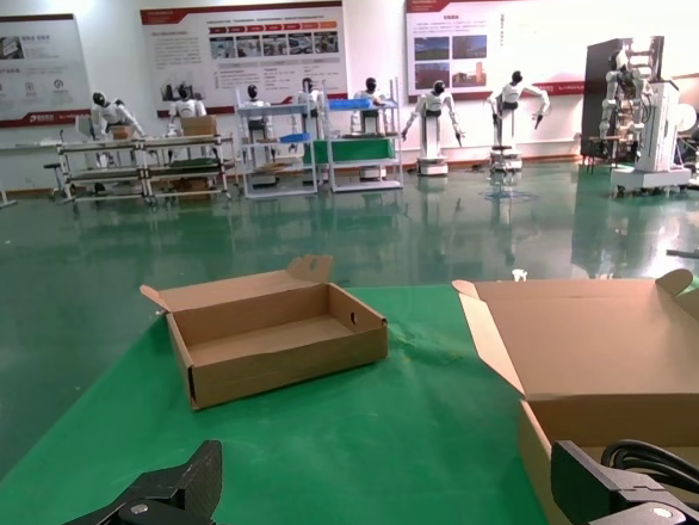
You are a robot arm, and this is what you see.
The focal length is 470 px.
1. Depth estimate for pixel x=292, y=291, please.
The depth is 2.4ft.
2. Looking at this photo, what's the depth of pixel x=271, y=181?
Somewhere near 17.6ft.
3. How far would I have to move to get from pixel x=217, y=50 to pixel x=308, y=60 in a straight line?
The distance is about 3.4ft.
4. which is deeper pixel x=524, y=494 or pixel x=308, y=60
Pixel x=308, y=60 is the farther one.
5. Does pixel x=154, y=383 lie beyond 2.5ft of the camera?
No.
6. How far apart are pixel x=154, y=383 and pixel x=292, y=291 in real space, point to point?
Somewhere around 0.8ft.
